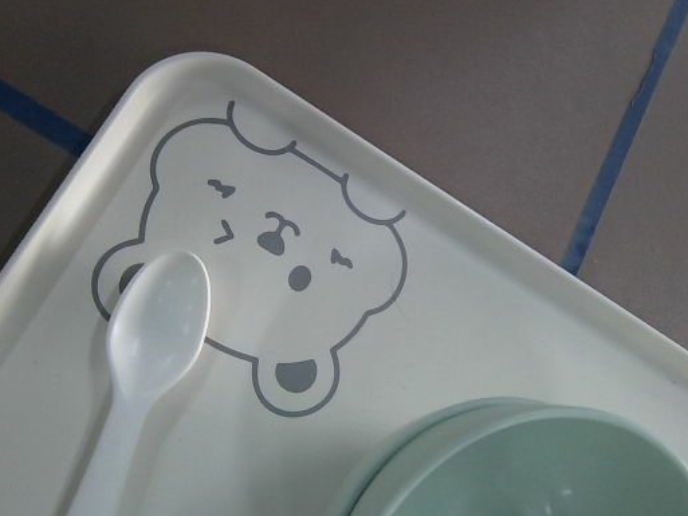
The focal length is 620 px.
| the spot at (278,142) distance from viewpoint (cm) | 25.5 |
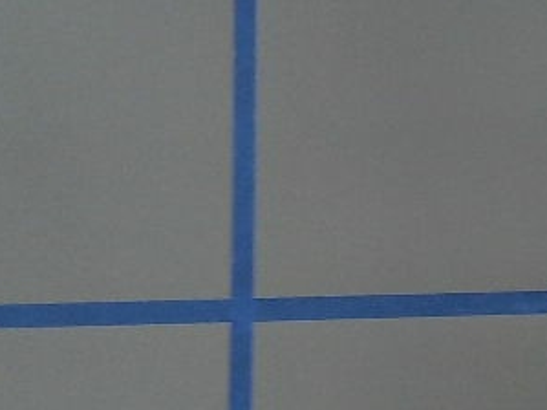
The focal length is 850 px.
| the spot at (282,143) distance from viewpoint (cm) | 37.9 |
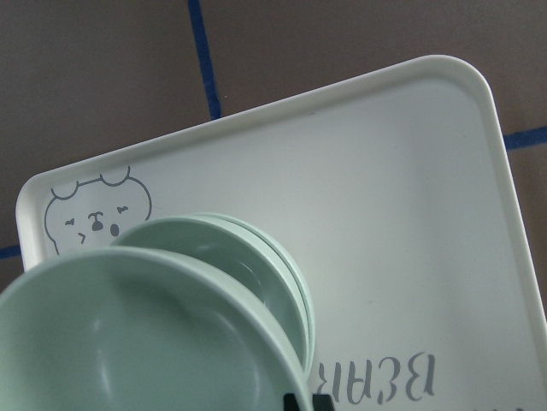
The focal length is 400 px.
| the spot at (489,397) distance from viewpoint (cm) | 24.0 |
